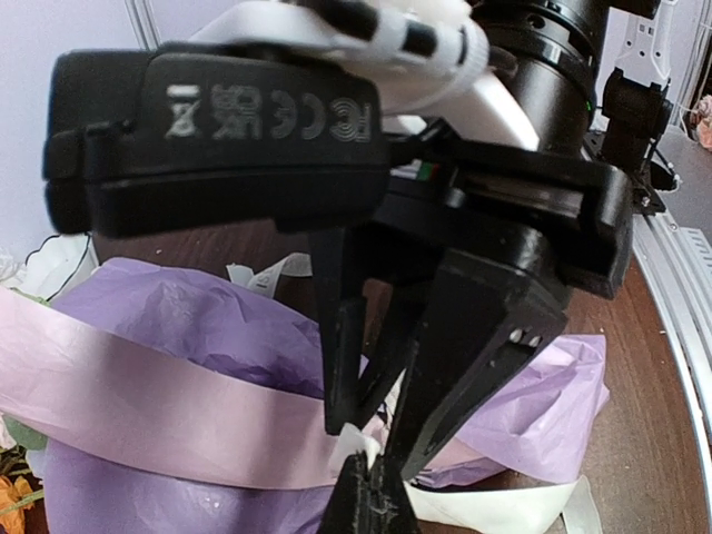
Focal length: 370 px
The distance from the camera to the point at (586, 215) is 66 mm.
The point at (517, 45) lies at roughly 89 mm from the camera.
Of the point at (431, 427) and the point at (275, 263), the one in front from the camera's view is the point at (431, 427).
In camera coordinates, the point at (134, 429) has a depth of 130 mm.
